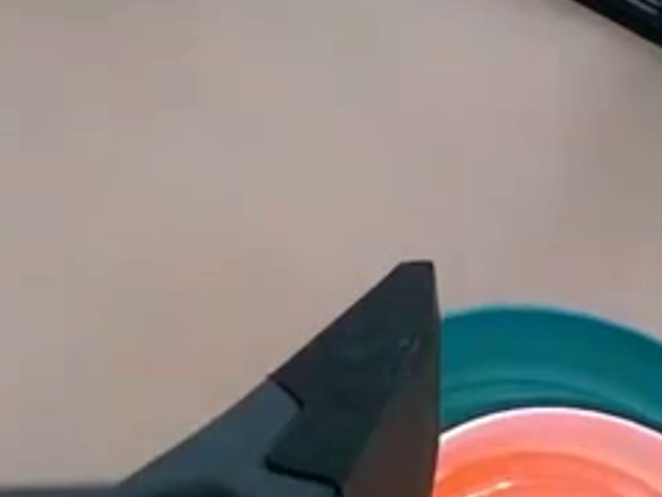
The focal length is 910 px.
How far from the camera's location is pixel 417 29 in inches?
20.38

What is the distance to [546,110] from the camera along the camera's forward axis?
0.505m

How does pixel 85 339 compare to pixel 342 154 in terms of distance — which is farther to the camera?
pixel 342 154

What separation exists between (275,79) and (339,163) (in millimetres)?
60

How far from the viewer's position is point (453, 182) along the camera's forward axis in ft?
1.468

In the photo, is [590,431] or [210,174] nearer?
[590,431]

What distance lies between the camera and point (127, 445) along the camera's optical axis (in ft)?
1.061

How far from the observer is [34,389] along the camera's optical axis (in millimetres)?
327

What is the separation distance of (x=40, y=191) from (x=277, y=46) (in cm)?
15.4

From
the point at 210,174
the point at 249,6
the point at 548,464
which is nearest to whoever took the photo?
the point at 548,464

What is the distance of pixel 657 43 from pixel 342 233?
12.20 inches

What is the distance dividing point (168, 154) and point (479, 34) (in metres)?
0.221

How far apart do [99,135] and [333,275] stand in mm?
118

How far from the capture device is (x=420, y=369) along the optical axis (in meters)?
0.088

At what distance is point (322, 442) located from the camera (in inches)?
2.60

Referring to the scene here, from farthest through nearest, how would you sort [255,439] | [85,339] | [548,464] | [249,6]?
[249,6] → [85,339] → [548,464] → [255,439]

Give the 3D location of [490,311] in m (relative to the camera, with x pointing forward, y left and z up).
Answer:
(0.341, -0.061, -0.024)

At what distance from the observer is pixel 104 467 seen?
1.040ft

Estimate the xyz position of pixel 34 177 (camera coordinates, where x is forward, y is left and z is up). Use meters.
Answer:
(0.380, 0.117, 0.030)

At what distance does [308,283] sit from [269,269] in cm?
1.7

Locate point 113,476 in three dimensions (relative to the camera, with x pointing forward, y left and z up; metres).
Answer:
(0.317, 0.069, -0.073)

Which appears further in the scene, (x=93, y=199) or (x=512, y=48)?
(x=512, y=48)

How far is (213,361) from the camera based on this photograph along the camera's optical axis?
352 mm
